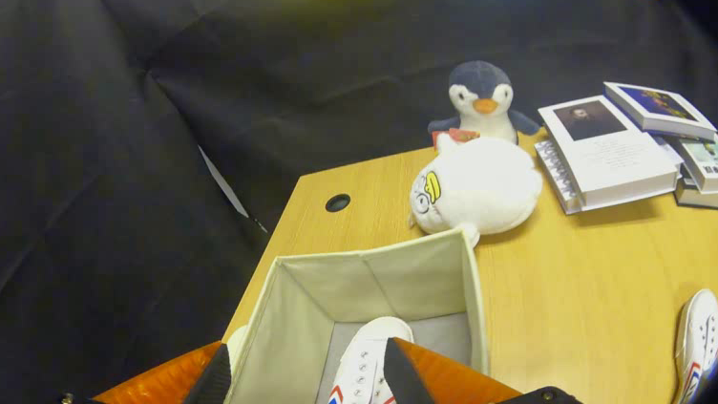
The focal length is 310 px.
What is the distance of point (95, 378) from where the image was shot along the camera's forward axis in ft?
1.443

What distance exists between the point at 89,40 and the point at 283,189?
0.831 meters

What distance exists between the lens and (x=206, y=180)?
883 millimetres

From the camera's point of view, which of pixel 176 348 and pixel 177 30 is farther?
pixel 176 348

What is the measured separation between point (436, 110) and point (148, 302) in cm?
92.6

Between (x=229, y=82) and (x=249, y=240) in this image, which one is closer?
(x=229, y=82)

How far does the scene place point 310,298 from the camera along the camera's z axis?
0.341 metres

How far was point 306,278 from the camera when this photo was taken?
31.9 centimetres

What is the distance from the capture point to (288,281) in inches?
12.05

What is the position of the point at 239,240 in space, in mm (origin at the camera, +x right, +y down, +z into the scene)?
(-399, 145, 988)

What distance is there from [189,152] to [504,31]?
920 millimetres

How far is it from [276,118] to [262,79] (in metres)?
0.132

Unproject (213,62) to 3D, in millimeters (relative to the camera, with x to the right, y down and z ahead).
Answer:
(-362, -435, 689)

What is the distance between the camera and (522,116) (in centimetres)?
45.9

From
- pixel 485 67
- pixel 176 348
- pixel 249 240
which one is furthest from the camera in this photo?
pixel 249 240

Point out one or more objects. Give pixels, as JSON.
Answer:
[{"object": "wooden desk", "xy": [575, 298]}]

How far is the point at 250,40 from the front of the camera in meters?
0.638

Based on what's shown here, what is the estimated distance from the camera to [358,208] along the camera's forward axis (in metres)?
0.624
